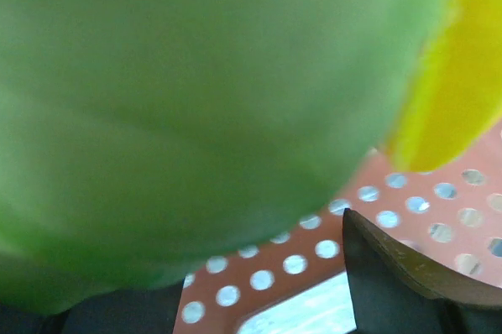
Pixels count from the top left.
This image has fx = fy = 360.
does the gripper need to shift right to line up with the yellow ribbed toy fruit
True or false?
=> True
Depth to the yellow ribbed toy fruit, please. Answer in m.
=> 0.093 m
